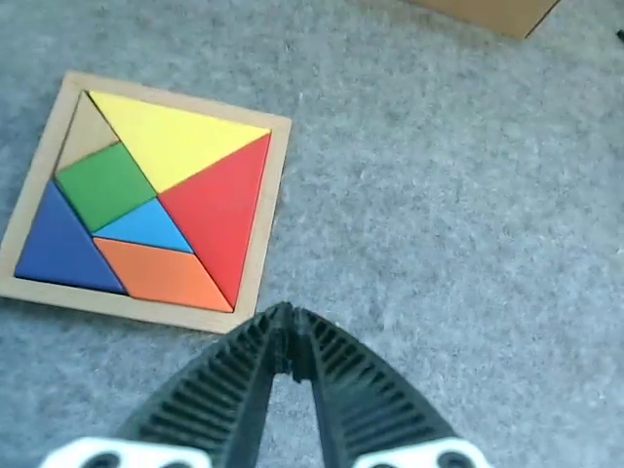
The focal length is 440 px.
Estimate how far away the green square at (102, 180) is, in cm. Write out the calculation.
Actual size ≈ 3.5 cm
Edges: (88, 156), (122, 214)
Apparent size = sqrt((122 - 88)^2 + (214 - 156)^2) = 67 px
Depth = focal length * actual size / apparent size = 440 * 3.5 / 67 = 23.0 cm
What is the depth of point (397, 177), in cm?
25.6
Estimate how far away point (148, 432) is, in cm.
7.9
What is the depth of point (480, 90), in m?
0.28
